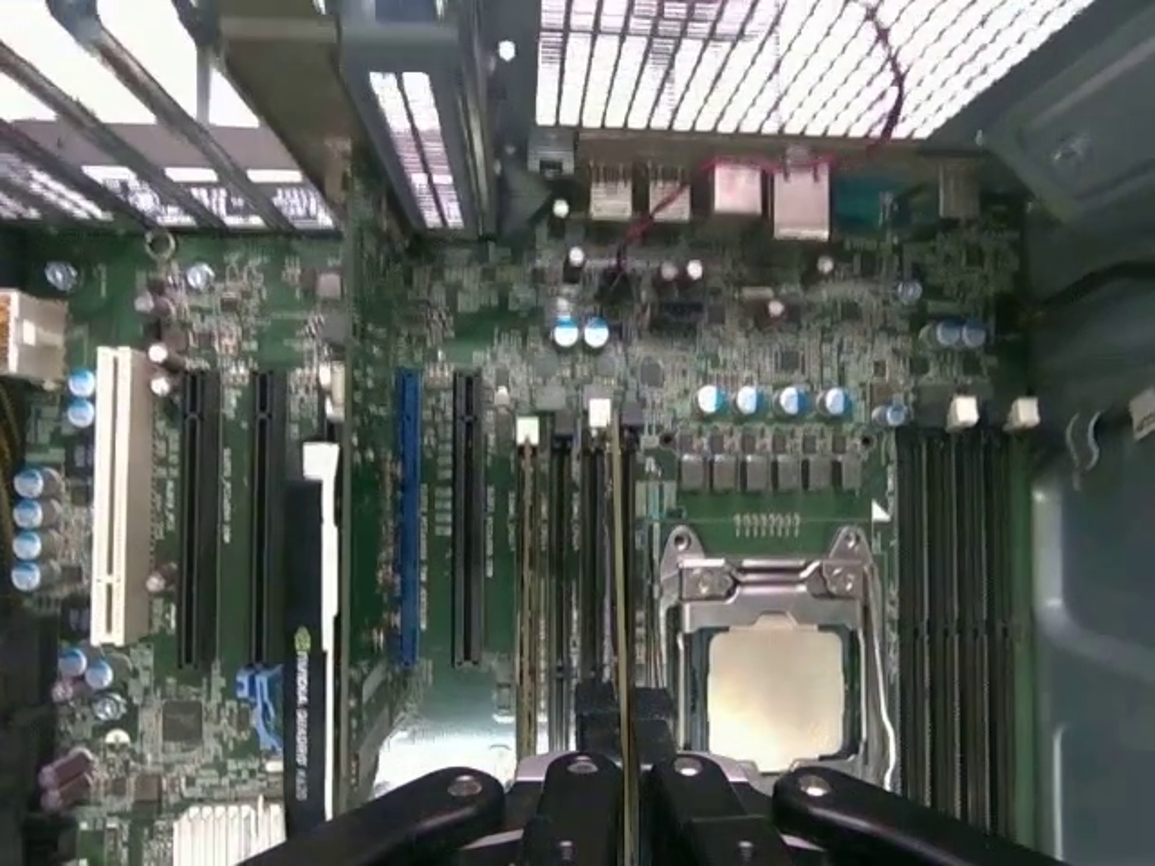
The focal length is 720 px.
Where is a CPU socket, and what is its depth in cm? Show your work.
Position in the image: (776, 670)
Endpoints: (666, 655), (881, 655)
Size in the image = 881 − 666 = 215 px
Physical size ≈ 7.0 cm
Depth = focal length × physical size ÷ size in the image = 720 × 7.0 ÷ 215 = 23.4 cm
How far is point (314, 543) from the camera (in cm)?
15.4
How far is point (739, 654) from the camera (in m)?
0.223
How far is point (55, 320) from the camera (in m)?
0.213
